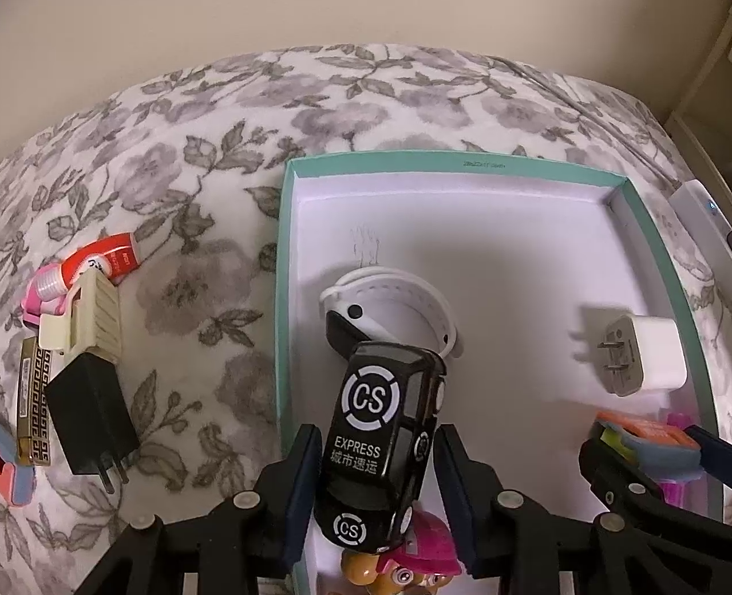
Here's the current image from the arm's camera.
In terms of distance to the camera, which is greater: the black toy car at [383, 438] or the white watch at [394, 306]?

The white watch, it's more distant.

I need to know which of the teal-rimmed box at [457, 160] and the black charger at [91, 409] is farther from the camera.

The teal-rimmed box is the more distant one.

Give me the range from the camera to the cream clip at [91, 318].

Somewhere near 14.4 centimetres.

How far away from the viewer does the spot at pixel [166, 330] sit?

It's roughly 17.2 centimetres from the lens.

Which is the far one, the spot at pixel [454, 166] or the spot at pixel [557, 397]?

I'd go with the spot at pixel [454, 166].

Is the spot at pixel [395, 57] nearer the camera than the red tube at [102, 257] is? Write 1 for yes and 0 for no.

0

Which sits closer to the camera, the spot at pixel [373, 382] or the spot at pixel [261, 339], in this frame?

The closer one is the spot at pixel [373, 382].

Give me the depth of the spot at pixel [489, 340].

I'd say 16.6 centimetres.

